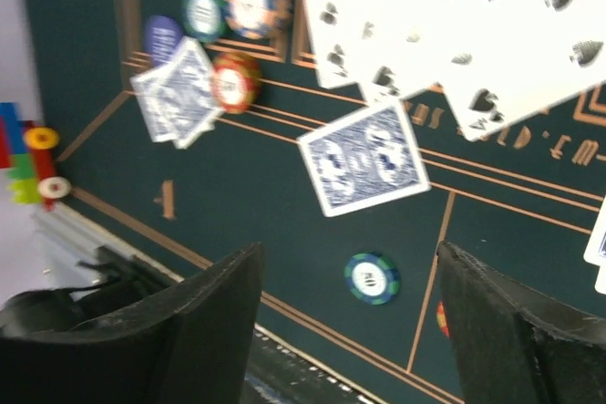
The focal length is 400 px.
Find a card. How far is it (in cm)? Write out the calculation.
Position in the image: (362, 157)
Endpoints: (348, 114), (377, 204)
Apparent size = √((377 − 348)² + (204 − 114)²) = 95 px
Actual size ≈ 6.4 cm
Distance from the camera = focal length × actual size ÷ apparent size = 400 × 6.4 ÷ 95 = 26.9 cm
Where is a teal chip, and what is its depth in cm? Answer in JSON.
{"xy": [372, 275], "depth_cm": 28.6}
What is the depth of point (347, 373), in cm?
33.5
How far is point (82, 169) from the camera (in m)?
0.494
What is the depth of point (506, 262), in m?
0.238
